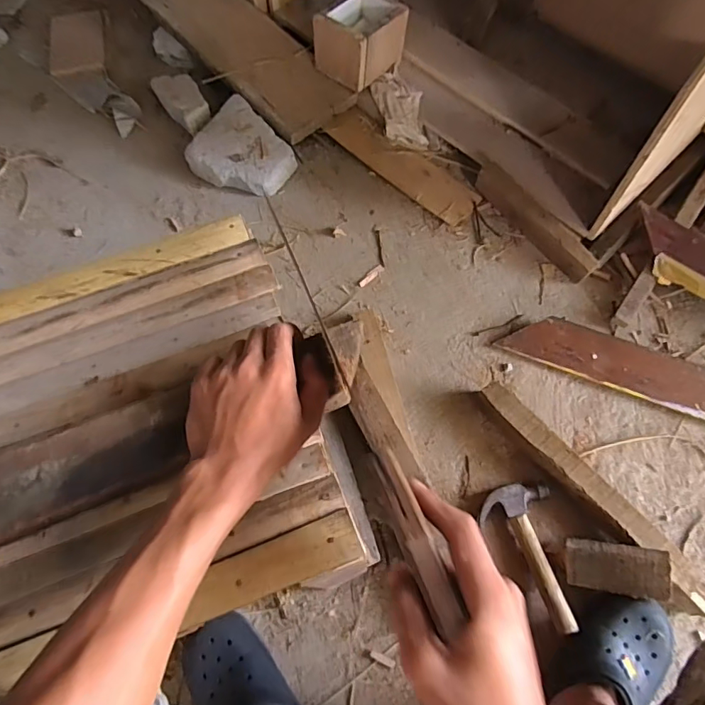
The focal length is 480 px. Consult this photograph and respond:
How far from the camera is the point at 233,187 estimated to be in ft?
3.398

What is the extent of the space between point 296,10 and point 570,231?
84.7 cm

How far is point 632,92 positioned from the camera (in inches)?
38.58

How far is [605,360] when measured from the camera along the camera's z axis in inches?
33.63

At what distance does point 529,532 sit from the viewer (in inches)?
28.63

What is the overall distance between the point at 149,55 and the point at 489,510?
1307mm

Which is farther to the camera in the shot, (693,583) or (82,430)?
(693,583)

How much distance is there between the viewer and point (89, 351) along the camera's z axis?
459 millimetres

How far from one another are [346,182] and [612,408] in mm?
687

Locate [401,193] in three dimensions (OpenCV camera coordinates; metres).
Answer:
(0.102, -0.329, 1.039)

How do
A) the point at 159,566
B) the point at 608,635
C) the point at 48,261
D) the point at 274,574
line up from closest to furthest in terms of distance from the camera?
the point at 159,566, the point at 274,574, the point at 608,635, the point at 48,261

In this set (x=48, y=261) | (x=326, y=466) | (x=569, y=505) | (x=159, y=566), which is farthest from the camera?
(x=48, y=261)

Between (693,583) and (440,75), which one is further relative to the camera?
(440,75)

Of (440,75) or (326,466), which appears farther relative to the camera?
(440,75)

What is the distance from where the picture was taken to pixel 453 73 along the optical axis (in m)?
1.093

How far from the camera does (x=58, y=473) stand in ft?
1.221

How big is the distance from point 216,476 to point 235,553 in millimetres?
93

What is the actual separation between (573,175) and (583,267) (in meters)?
0.207

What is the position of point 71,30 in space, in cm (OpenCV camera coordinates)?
(-72.9, -82.7, 129.1)

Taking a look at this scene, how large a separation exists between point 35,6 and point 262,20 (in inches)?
27.68

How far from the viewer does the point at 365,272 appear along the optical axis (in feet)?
3.161

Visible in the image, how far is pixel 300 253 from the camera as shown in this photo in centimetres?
98.1

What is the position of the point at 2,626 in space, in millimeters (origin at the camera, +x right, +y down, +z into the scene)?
(-276, 217, 361)
